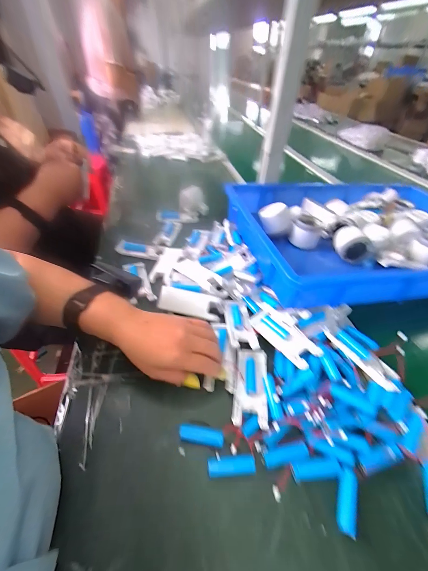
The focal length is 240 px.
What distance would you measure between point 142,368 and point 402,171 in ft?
3.902

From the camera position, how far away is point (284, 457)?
0.263 m

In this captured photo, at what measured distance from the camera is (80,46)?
4.870 ft

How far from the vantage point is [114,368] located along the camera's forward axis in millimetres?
334

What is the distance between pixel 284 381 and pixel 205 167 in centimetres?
91.5

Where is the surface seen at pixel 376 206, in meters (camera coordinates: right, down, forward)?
(0.382, -0.186, 0.556)

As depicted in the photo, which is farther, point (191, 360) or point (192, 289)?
point (192, 289)

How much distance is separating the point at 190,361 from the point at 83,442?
5.98 inches

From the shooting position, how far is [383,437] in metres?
0.269

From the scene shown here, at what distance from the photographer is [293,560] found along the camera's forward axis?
0.215 meters

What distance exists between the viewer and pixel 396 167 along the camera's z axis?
962 millimetres

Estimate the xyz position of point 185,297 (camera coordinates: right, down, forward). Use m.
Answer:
(-0.047, 0.020, 0.391)

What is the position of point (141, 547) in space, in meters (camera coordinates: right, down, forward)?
(-0.068, 0.245, 0.221)

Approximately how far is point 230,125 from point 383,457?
6.052 feet

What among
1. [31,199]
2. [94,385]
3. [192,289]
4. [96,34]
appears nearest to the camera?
[94,385]

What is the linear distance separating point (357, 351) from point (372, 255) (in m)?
0.224

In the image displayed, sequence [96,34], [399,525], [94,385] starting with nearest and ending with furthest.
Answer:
[399,525] < [94,385] < [96,34]

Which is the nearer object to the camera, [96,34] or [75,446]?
[75,446]

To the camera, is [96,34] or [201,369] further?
[96,34]

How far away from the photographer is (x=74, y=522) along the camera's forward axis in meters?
0.226

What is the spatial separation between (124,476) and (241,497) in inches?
5.05

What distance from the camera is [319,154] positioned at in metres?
2.225

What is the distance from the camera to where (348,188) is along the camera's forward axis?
62.1 cm
